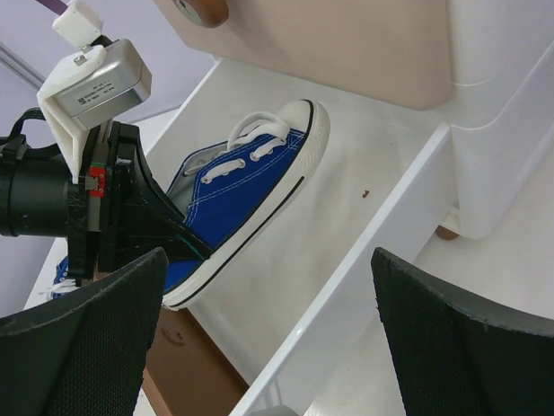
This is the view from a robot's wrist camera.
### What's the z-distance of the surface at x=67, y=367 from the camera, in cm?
7.8 centimetres

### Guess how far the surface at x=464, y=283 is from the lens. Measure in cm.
41.5 centimetres

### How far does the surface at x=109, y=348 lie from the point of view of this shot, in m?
0.097 metres

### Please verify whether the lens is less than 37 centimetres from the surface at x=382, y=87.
yep

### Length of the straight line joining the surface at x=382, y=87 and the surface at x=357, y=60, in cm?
2.2 centimetres

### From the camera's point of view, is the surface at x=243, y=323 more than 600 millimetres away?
nope

